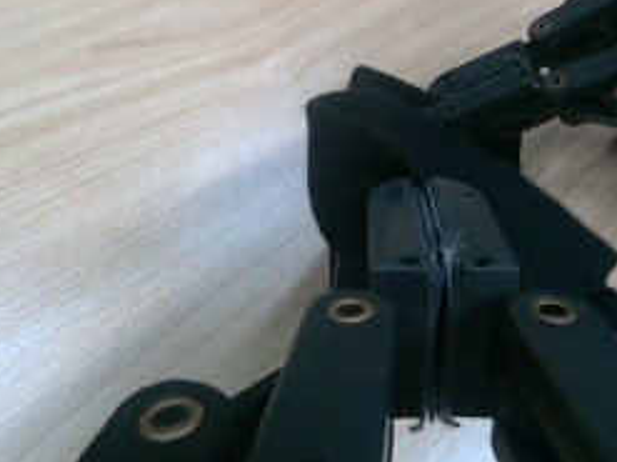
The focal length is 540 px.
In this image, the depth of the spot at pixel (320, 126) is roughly fifteen centimetres.
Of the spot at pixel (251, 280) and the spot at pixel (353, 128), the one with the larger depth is the spot at pixel (251, 280).
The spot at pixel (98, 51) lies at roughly twenty centimetres from the camera.
